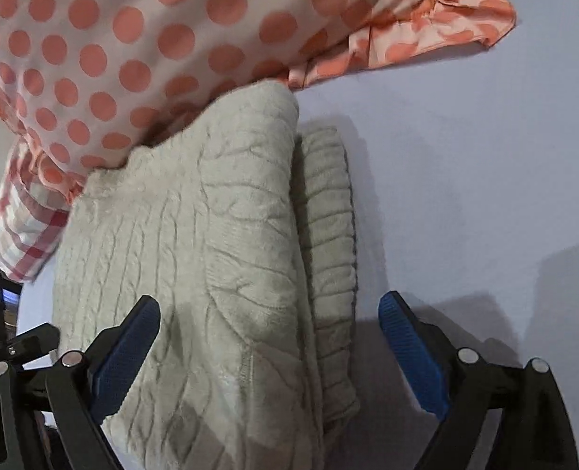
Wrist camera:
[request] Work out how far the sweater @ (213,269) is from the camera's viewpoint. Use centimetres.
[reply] about 10.8 centimetres
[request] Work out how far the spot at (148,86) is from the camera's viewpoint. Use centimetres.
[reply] about 17.1 centimetres
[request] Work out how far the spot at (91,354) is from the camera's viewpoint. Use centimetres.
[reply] about 6.9 centimetres
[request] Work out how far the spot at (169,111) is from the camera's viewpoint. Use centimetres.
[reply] about 19.8 centimetres
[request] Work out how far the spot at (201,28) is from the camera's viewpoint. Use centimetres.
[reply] about 14.2 centimetres
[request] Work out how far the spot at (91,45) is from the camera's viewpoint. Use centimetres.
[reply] about 13.4 centimetres
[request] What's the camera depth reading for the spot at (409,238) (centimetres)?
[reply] about 11.6 centimetres
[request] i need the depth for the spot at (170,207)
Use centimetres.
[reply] about 15.1 centimetres
